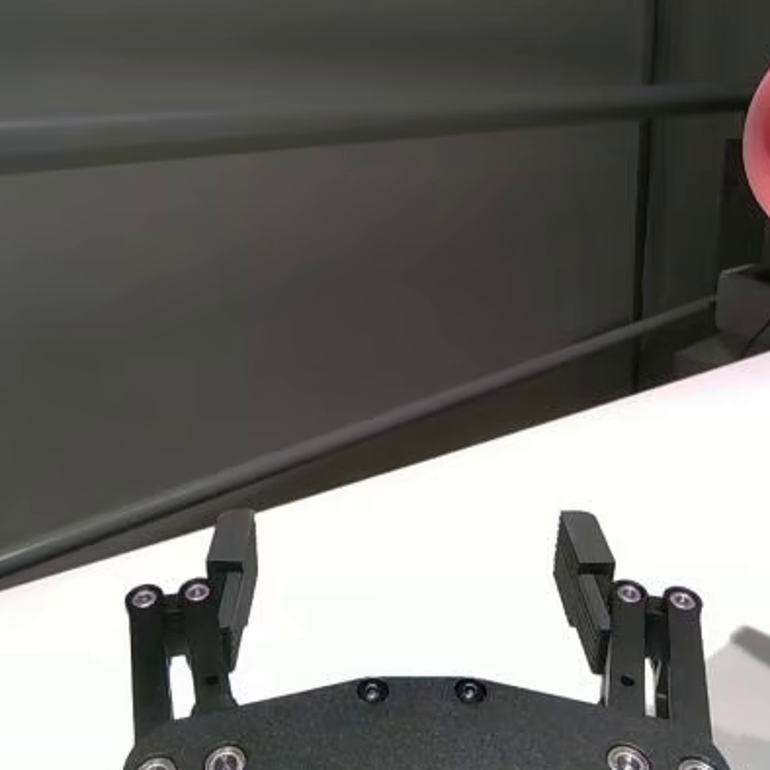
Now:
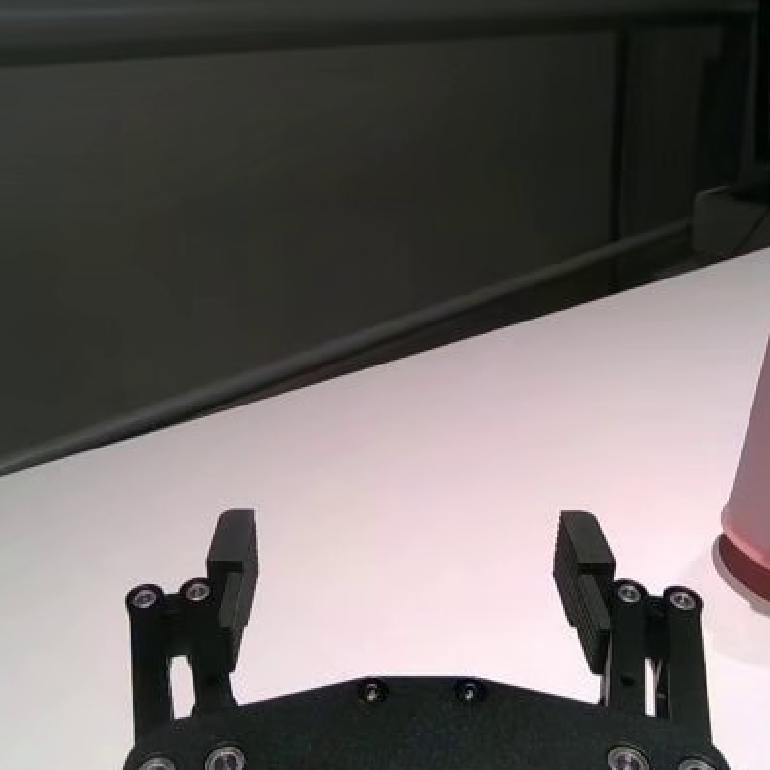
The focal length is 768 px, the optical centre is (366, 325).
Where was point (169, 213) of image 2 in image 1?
[201, 295]
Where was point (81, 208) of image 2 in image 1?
[117, 290]
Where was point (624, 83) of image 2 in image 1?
[647, 164]
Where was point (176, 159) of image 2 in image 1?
[210, 242]
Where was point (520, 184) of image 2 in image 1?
[544, 263]
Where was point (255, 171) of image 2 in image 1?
[285, 253]
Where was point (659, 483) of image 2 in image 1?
hidden
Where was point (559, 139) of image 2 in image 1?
[583, 219]
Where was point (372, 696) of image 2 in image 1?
on the gripper
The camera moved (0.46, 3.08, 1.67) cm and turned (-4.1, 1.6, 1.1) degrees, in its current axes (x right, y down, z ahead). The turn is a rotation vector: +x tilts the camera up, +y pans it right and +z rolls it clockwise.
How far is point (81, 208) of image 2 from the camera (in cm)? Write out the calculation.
Same point in image 1: (117, 290)
Lens distortion: small
With the camera's turn undone = (117, 290) rotated by (4.1, -1.6, -1.1) degrees = (90, 239)
Shift in y = 239 − 208 = 31 px
Pixels from centre = 239 − 325 = -86 px
Depth = (focal length × move down − pixels from centre × move ahead) / shift = (768 × 3.08 − (-86) × 1.67) / 31 = (2365.44 − (-143.62)) / 31 = 2509.06 / 31 = 80.9 cm
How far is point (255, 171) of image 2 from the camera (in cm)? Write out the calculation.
Same point in image 1: (285, 253)
Lens distortion: small
With the camera's turn undone = (285, 253) rotated by (4.1, -1.6, -1.1) degrees = (260, 199)
Shift in y = 199 − 171 = 28 px
Pixels from centre = 199 − 325 = -126 px
Depth = (focal length × move down − pixels from centre × move ahead) / shift = (768 × 3.08 − (-126) × 1.67) / 28 = (2365.44 − (-210.42)) / 28 = 2575.86 / 28 = 92.0 cm
